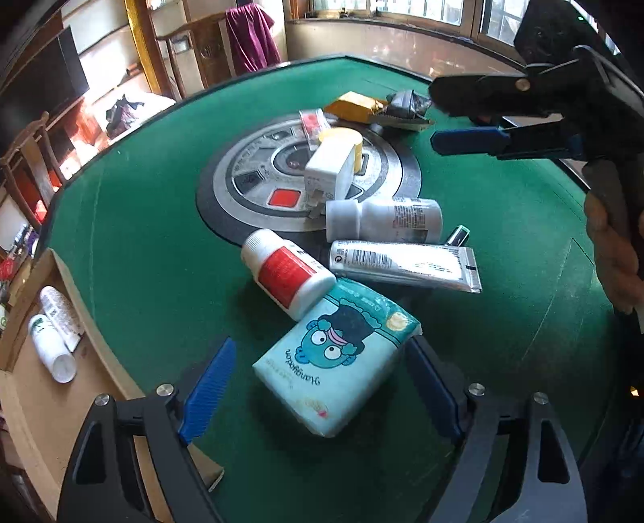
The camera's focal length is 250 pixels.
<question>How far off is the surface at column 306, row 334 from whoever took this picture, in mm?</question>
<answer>Close to 118 mm.</answer>
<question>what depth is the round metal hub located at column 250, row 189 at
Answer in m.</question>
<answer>I'd say 0.21 m.</answer>
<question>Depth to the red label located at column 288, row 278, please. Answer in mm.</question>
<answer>128 mm from the camera.</answer>
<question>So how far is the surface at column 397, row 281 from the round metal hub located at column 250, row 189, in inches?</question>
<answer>roughly 6 in</answer>
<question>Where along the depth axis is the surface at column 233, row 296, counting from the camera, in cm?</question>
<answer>I'd estimate 16 cm.</answer>
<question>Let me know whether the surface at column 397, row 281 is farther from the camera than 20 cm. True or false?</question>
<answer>false</answer>
